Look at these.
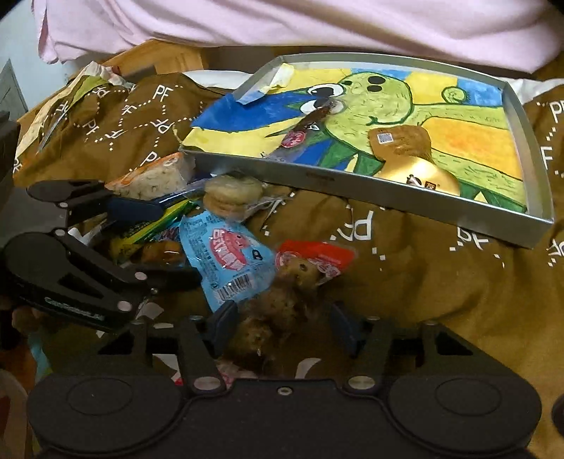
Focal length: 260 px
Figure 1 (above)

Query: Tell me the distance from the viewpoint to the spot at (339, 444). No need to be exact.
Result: 38mm
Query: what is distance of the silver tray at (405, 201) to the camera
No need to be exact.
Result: 177mm
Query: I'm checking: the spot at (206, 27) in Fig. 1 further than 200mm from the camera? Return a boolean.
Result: true
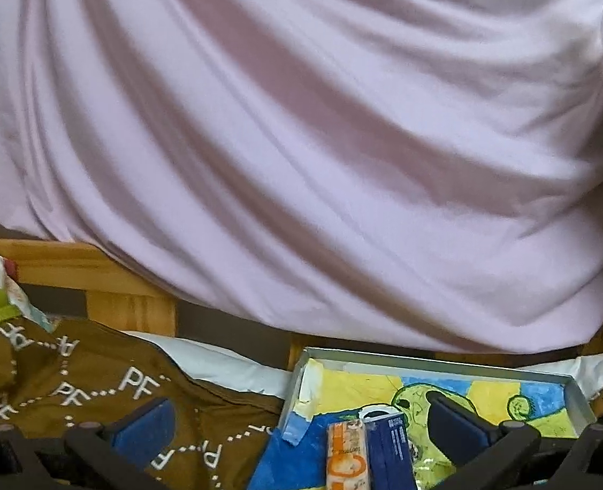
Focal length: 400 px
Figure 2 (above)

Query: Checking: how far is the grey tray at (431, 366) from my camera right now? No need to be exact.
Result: 443mm
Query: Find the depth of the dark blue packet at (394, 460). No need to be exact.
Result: 315mm
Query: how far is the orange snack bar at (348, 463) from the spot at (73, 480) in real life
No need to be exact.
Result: 277mm
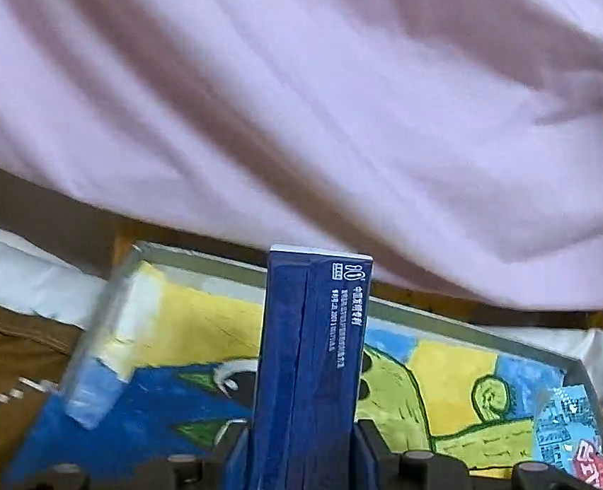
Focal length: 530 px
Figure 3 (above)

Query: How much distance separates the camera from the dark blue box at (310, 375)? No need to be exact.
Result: 140mm
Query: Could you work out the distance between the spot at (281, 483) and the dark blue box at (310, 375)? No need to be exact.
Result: 31mm
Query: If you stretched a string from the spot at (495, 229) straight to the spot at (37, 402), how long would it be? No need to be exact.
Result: 342mm
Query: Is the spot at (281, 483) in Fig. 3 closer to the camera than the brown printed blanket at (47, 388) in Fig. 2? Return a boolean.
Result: true
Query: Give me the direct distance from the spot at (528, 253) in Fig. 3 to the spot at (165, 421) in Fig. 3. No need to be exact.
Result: 310mm
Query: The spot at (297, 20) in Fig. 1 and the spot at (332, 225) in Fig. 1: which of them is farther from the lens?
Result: the spot at (297, 20) in Fig. 1
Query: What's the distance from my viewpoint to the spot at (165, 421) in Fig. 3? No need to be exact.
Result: 280mm
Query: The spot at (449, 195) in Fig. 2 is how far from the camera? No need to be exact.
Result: 468mm
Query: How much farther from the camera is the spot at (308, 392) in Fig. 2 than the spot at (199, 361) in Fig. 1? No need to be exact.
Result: 353mm
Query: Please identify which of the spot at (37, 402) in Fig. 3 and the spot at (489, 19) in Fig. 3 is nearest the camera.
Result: the spot at (37, 402) in Fig. 3
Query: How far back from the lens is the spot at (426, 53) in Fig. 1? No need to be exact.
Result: 265mm
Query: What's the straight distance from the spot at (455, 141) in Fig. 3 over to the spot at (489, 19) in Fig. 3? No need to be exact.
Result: 97mm
